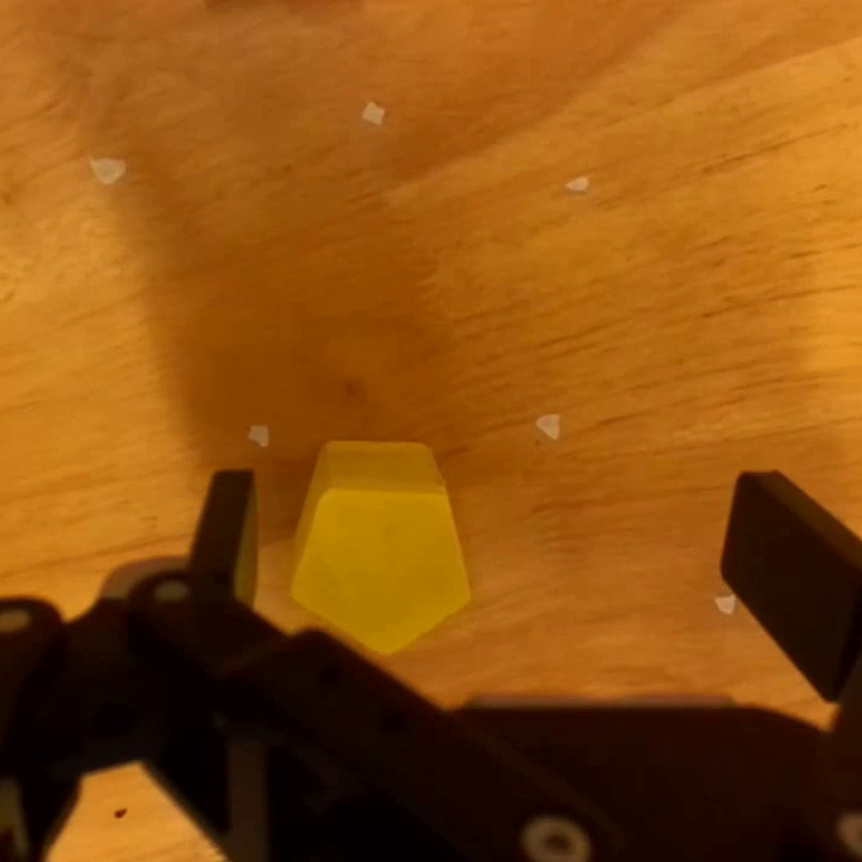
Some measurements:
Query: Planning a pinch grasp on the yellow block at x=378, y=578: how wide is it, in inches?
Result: I'd say 1.4in.
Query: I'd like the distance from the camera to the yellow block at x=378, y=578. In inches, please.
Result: About 7.7in.
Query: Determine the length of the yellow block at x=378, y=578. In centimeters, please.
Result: That's around 5.1cm.
